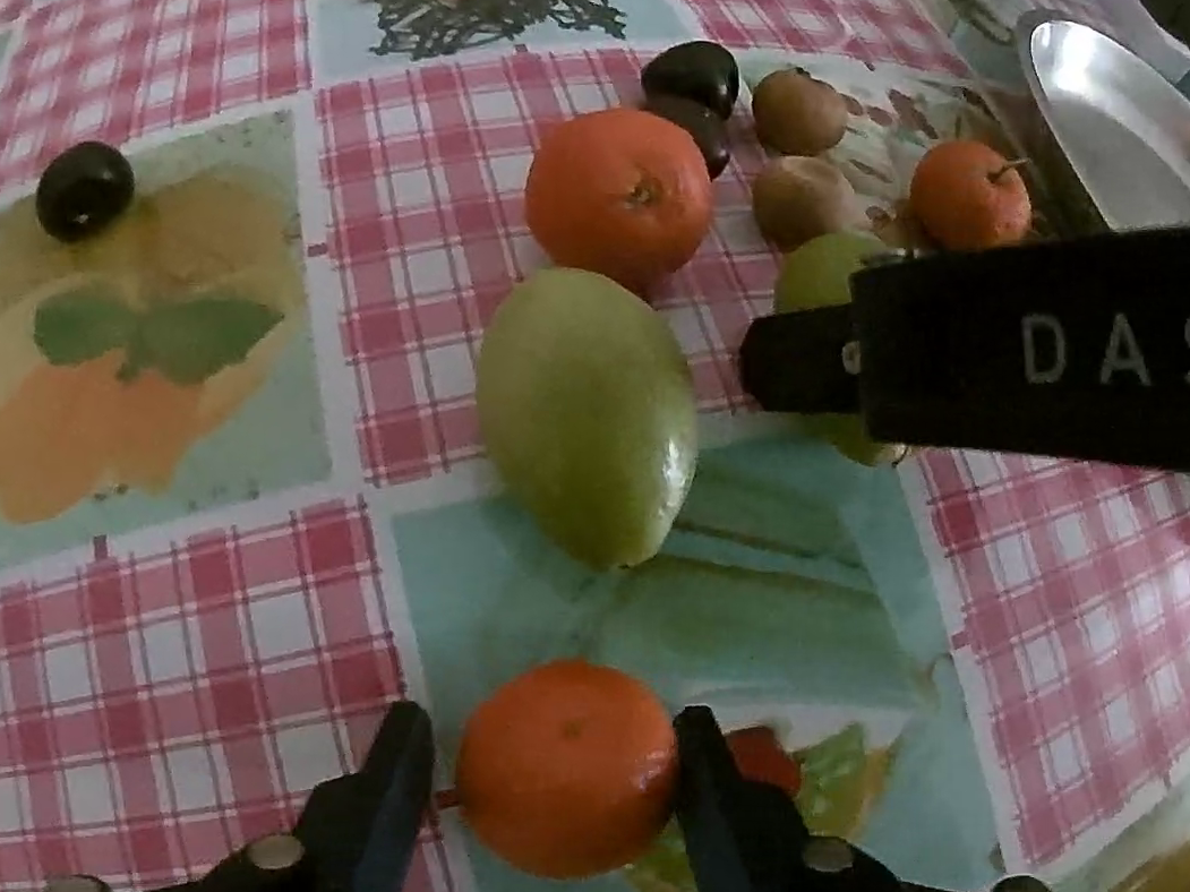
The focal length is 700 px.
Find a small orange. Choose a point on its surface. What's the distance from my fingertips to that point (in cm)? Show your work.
Where the fingertips would meet: pixel (541, 718), depth ≈ 13.1 cm
Small orange: pixel (564, 765), depth ≈ 9.9 cm
Ahead = object depth - fingertip depth = 9.9 - 13.1 = -3.2 cm
Right of the fingertips ≈ 0.3 cm
Down from the fingertips ≈ -0.1 cm
Total distance = √(ahead² + right² + down²) = √((-3.2)² + 0.3² + (-0.1)²) = 3.2 cm
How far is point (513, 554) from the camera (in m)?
0.137
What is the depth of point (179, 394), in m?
0.139
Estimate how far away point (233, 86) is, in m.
0.160
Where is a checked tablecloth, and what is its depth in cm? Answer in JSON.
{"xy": [113, 692], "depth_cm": 12.3}
